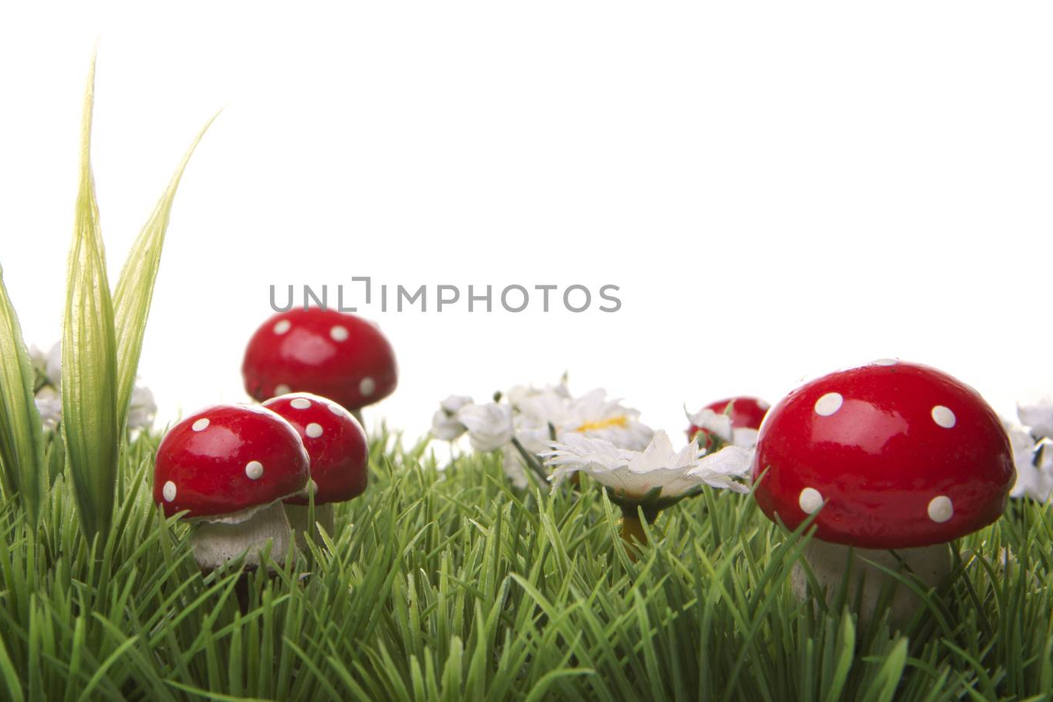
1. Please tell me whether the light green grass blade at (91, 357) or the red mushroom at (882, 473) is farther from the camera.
light green grass blade
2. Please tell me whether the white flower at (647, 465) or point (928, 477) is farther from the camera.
white flower at (647, 465)
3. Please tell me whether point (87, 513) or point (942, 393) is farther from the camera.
point (87, 513)
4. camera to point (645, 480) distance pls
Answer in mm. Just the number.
253
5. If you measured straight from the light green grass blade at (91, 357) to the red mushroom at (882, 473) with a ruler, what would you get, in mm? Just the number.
123
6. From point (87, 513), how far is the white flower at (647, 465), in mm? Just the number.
89
